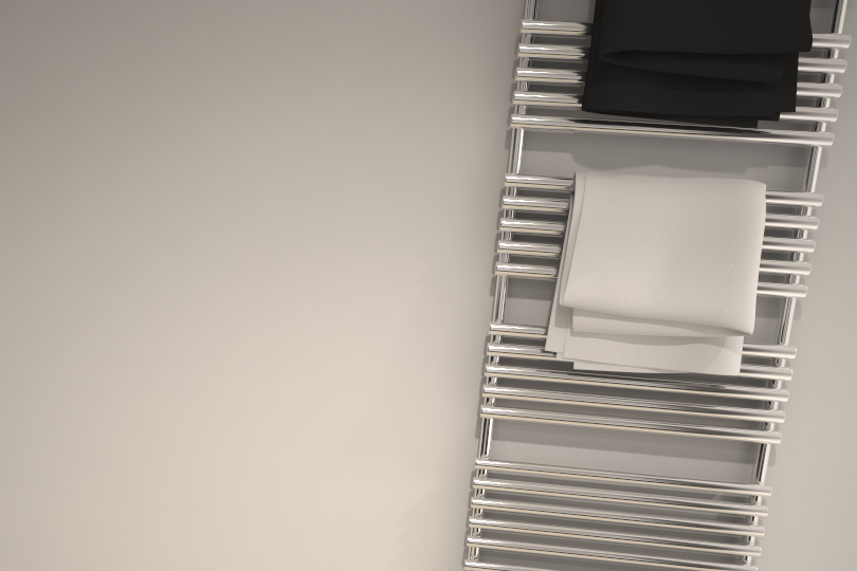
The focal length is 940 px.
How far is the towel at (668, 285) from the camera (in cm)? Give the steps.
Endpoints: (558, 272), (758, 272)
Real size ≈ 30.7 cm
Apparent size = 758 − 558 = 200 px
Distance from the camera = focal length × real size / apparent size = 940 × 30.7 / 200 = 144.3 cm
